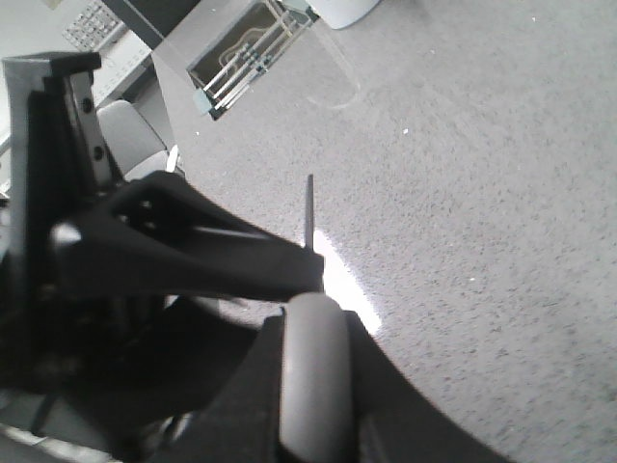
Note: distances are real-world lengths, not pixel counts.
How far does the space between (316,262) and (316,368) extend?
7.2 centimetres

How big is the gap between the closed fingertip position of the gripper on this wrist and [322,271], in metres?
0.04

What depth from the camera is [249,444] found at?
6.5 centimetres

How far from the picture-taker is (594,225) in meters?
0.35

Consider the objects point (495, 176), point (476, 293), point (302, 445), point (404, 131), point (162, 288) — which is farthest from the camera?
point (404, 131)

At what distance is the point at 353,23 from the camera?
2.674ft

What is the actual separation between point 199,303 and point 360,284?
0.30 m

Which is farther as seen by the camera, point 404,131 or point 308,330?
point 404,131

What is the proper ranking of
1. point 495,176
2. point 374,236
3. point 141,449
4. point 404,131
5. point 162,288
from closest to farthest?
1. point 162,288
2. point 141,449
3. point 495,176
4. point 374,236
5. point 404,131

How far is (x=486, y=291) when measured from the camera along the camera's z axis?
0.37m

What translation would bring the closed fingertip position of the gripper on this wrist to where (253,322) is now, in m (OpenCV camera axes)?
(-0.064, 0.076, 0.386)

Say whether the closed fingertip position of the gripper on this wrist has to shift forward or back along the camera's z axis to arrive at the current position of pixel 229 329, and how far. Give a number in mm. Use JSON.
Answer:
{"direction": "forward", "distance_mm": 42}

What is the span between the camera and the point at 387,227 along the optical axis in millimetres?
482

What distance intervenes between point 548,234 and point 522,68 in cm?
22.0

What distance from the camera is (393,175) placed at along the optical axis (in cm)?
52.6

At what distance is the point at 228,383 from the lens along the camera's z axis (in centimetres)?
8.4

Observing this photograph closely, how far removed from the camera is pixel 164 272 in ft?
0.46

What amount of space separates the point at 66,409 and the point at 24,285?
0.162 feet

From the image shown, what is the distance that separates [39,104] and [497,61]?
0.51 meters

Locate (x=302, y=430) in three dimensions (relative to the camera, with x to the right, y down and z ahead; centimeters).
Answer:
(-0.2, 3.1, 7.0)

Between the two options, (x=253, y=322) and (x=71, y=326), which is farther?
(x=253, y=322)

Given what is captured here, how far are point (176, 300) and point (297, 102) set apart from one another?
63.2cm

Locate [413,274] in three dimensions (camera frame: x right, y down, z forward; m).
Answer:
(0.090, 0.047, 0.423)

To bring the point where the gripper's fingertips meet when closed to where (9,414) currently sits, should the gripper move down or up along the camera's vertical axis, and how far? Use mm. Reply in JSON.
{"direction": "down", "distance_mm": 36}

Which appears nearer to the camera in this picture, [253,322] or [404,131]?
[253,322]

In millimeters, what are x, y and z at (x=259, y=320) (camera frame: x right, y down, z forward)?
(-56, 105, 501)

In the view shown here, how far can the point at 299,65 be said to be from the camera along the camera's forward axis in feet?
2.76
